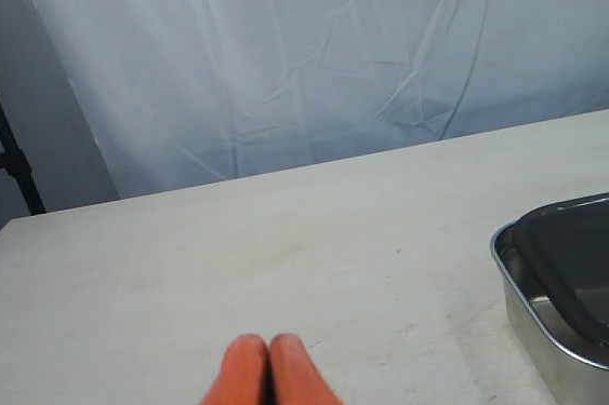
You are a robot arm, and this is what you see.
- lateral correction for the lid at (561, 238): Right.
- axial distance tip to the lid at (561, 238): 25 cm.
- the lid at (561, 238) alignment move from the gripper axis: Right 21 cm / down 6 cm.
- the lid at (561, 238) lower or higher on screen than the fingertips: Higher.
